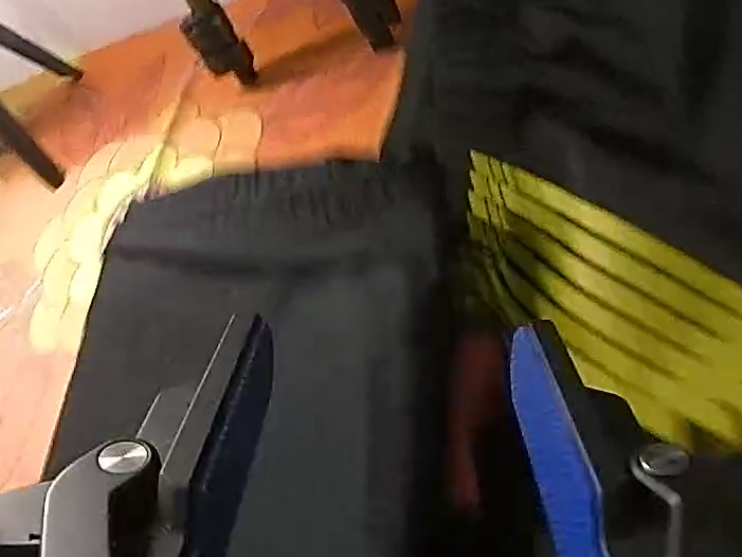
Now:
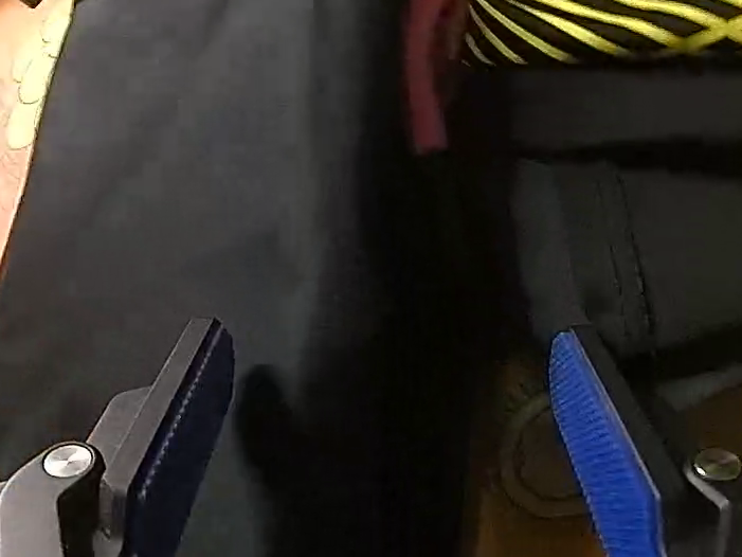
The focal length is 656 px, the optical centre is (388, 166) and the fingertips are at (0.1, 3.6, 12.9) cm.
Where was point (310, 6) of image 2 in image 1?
[357, 368]
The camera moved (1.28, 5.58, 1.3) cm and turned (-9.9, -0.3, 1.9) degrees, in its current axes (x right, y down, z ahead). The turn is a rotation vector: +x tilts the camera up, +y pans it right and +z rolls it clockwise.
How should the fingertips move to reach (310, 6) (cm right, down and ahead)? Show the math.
Same point in image 1: (357, 368)
Lens distortion: small
Corrected for the turn = (357, 368) rotated by (9.9, 0.3, -1.9) degrees = (366, 250)
Disparity in y = 250 - 6 = 244 px
Pixels from centre = 250 - 166 = 84 px
Depth = (focal length * move down - pixels from centre * move ahead) / disparity = (656 * 5.58 - 84 * 1.3) / 244 = (3660.48 - 109.2) / 244 = 3551.28 / 244 = 14.6 cm
Right of the camera = (x - centre x) * depth / focal length = (310 - 388) * 14.6 / 656 = -1.7 cm
Down from the camera = (y - centre y) * depth / focal length = (6 - 166) * 14.6 / 656 = -3.6 cm
Offset = (right, down, depth) - fingertips = (-1.7, -3.6, 14.6) - (0.1, 3.6, 12.9) = (-1.8, -7.2, 1.7) cm
Between the fingers? no
